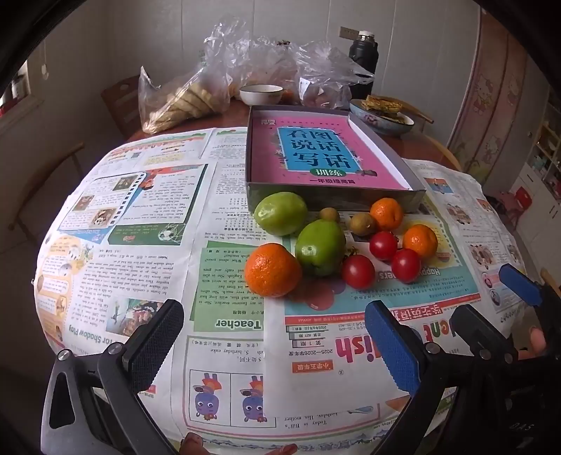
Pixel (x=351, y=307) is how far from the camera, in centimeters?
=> 16.9
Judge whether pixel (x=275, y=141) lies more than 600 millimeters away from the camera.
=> no
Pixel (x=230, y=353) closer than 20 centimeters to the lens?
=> yes
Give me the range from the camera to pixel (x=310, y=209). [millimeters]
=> 238
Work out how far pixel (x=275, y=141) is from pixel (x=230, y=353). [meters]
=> 0.318
